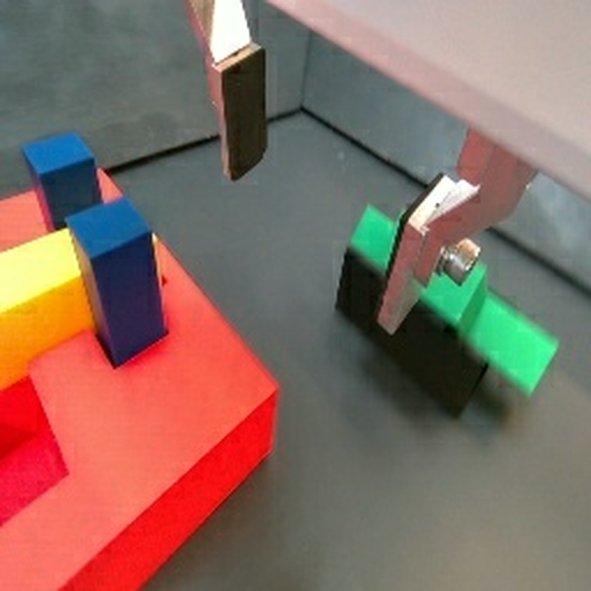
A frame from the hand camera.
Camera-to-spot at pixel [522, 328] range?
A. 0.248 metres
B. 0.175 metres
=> A.
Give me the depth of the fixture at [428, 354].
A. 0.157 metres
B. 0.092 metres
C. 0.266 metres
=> C.
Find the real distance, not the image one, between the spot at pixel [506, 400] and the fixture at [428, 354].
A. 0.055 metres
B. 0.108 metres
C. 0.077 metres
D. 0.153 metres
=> C.
